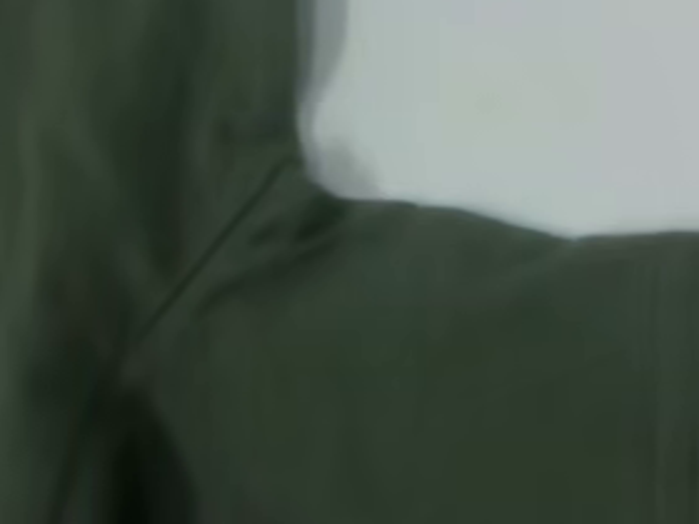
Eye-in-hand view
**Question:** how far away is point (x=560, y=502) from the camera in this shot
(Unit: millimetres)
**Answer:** It's roughly 235 millimetres from the lens.

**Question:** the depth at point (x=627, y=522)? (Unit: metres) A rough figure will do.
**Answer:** Approximately 0.23 metres.

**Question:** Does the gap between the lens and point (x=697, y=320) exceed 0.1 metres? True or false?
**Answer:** true

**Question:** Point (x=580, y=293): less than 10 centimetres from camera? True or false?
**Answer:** false

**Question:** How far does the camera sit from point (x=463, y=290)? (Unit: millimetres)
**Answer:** Looks like 254 millimetres.

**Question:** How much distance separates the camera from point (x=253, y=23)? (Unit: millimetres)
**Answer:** Close to 294 millimetres.

